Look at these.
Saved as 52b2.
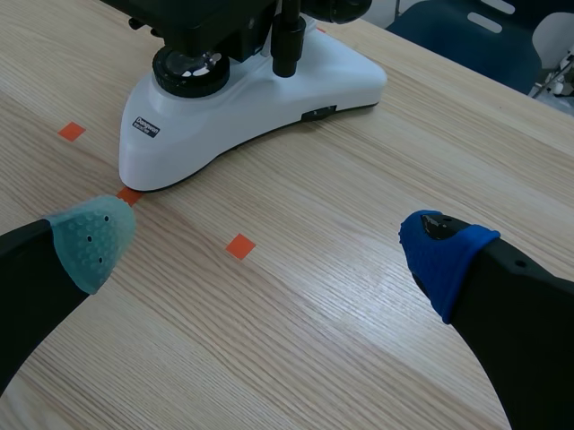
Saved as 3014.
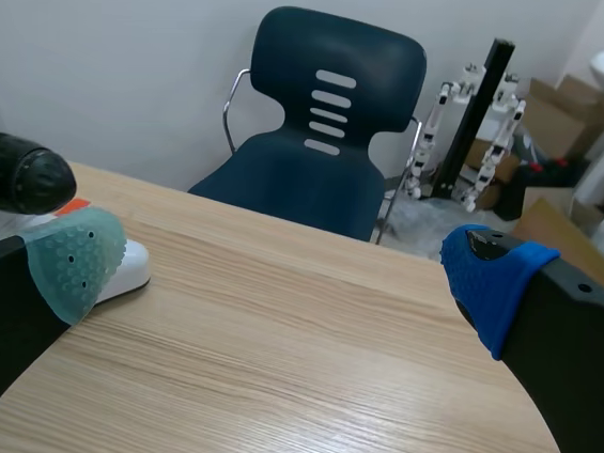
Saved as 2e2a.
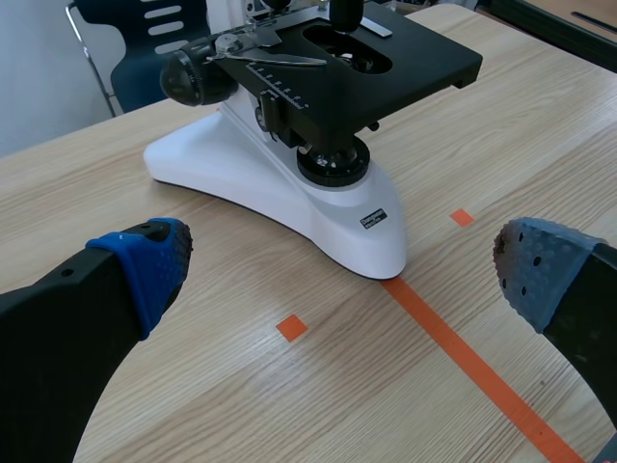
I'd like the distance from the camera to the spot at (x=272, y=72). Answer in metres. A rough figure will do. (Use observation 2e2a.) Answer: 0.24m
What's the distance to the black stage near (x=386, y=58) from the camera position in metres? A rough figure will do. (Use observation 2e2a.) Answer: 0.25m
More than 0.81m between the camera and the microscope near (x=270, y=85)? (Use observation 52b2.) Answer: No
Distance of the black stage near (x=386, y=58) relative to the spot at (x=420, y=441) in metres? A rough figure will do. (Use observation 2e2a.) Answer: 0.27m
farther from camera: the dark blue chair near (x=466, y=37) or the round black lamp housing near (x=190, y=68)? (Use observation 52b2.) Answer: The dark blue chair
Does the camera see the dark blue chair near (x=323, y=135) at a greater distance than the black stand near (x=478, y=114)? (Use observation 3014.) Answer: No
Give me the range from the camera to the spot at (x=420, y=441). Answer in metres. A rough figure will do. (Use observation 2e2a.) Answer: 0.27m
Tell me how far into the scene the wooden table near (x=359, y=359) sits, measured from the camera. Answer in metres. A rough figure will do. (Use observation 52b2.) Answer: 0.28m
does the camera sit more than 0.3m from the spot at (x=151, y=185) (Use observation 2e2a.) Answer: Yes
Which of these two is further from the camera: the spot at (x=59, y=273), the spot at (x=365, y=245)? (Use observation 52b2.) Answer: The spot at (x=365, y=245)
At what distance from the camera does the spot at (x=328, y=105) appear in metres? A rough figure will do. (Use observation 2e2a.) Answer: 0.22m
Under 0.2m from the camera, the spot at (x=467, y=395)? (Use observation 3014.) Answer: No
